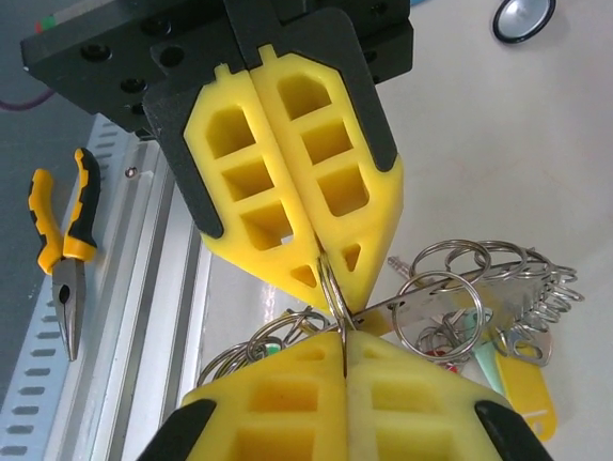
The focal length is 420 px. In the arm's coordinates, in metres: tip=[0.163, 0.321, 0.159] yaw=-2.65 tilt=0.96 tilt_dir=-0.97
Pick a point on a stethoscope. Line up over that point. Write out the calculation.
Stethoscope: pixel (523, 14)
Where the gripper would land: (388, 394)
Error right in the image ≈ 0.113 m
Error up in the image ≈ 0.251 m
Image right, in the arm's axes = (cos(yaw), sin(yaw)) = (cos(-2.65), sin(-2.65)) = (-0.882, -0.472)
Image up, in the arm's axes = (-sin(yaw), cos(yaw)) = (0.472, -0.882)
Move = error right · image right + error up · image up = 0.113 · (-0.882, -0.472) + 0.251 · (0.472, -0.882) = (0.019, -0.275) m
Goal = tip + move = (0.163, 0.321) + (0.019, -0.275) = (0.182, 0.046) m
Distance to move = √(0.019² + (-0.275)²) = 0.276 m
Lined up before moving (within 0.02 m)? 0.276 ≥ 0.02, so no
